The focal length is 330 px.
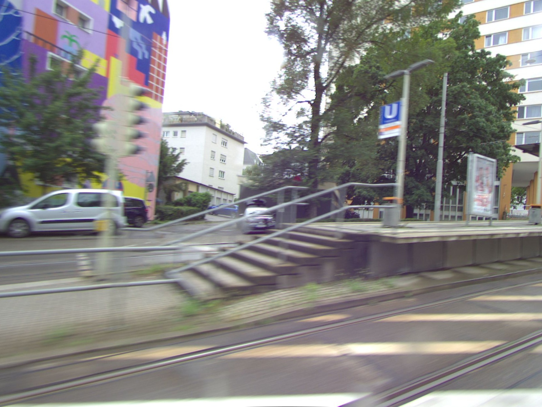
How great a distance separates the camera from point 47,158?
13.8 m

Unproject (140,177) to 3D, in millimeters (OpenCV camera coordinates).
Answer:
(-8627, -1670, 22761)

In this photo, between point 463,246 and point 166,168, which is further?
point 166,168

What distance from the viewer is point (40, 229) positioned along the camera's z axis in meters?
12.8

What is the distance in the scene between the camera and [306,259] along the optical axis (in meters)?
5.61

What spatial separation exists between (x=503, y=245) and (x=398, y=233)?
17.2 ft

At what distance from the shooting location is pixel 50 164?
13.7m

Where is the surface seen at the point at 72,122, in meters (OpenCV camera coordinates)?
(-7.84, -3.08, 13.72)

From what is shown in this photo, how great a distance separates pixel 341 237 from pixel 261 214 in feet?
37.0

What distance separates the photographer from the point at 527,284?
5.85 m

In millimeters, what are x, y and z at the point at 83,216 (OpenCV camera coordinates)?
(-7097, 490, 13088)

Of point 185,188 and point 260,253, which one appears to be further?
point 185,188

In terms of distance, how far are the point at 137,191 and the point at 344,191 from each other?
19307 mm

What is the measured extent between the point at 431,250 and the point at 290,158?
34.6ft

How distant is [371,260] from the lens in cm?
629

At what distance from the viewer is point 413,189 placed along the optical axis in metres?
24.3

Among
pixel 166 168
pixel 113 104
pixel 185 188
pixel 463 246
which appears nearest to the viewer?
pixel 113 104

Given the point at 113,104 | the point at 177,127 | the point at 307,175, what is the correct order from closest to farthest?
the point at 113,104, the point at 307,175, the point at 177,127

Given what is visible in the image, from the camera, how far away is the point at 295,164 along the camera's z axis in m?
17.2

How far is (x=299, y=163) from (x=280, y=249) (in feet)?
38.3

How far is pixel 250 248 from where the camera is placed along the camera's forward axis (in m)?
6.50

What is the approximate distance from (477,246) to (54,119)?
598 inches
